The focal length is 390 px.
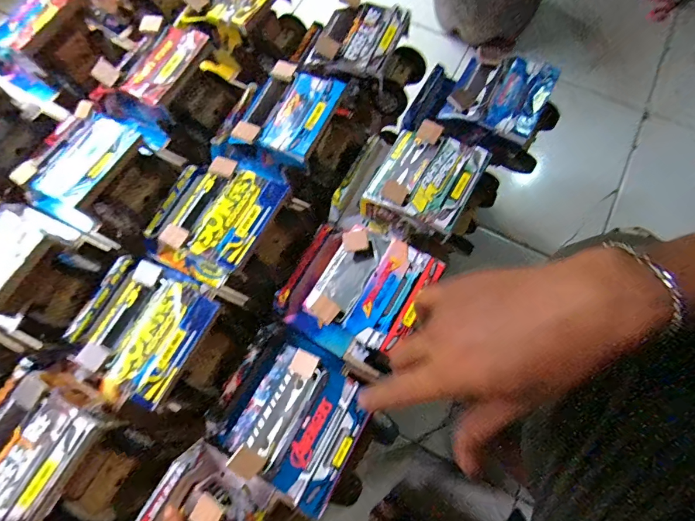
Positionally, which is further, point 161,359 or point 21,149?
point 21,149

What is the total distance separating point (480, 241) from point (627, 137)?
1.122ft

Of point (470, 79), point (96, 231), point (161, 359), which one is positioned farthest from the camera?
point (96, 231)

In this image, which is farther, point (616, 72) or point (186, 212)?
point (616, 72)

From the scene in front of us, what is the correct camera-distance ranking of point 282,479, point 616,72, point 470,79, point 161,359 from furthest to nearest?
point 616,72 > point 470,79 > point 161,359 > point 282,479

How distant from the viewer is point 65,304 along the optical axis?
0.44 m

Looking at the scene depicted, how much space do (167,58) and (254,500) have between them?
473mm

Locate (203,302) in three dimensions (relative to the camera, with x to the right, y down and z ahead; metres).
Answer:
(-0.130, 0.038, 0.368)

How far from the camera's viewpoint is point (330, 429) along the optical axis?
12.85 inches

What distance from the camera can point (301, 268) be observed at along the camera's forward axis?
0.43 meters

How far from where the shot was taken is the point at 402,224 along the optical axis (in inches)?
16.74

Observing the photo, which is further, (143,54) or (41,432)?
(143,54)

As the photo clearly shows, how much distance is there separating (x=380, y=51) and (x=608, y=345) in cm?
38.7

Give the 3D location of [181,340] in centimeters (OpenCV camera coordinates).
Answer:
(-14.4, 7.0, 35.6)

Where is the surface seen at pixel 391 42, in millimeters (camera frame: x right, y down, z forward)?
(51, -247, 442)

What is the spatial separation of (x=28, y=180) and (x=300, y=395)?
1.129 feet

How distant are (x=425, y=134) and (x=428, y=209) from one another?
87 mm

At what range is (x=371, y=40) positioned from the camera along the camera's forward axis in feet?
1.47

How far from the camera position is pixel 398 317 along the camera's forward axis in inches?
13.73

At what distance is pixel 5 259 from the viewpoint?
1.280 ft

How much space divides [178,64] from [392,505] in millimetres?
655

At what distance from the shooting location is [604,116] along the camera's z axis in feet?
2.40

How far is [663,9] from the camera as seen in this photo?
0.81 metres
